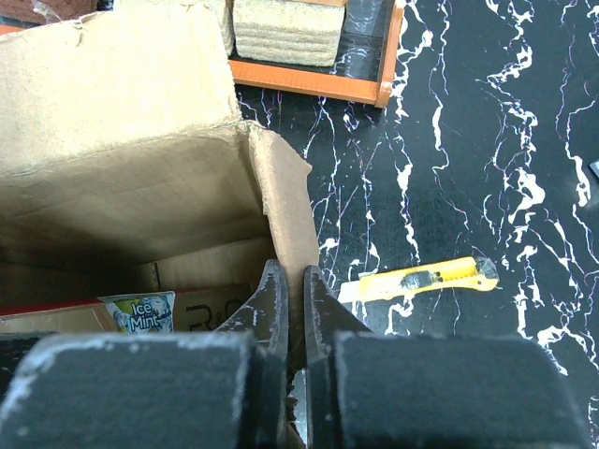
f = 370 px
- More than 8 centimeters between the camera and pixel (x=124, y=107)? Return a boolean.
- True
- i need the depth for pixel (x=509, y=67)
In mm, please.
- Around 389 millimeters.
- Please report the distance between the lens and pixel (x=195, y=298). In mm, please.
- Roughly 265 millimeters.
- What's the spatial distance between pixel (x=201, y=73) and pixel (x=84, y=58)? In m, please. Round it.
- About 0.04 meters, straight-line.
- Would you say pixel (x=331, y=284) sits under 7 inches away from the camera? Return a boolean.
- False
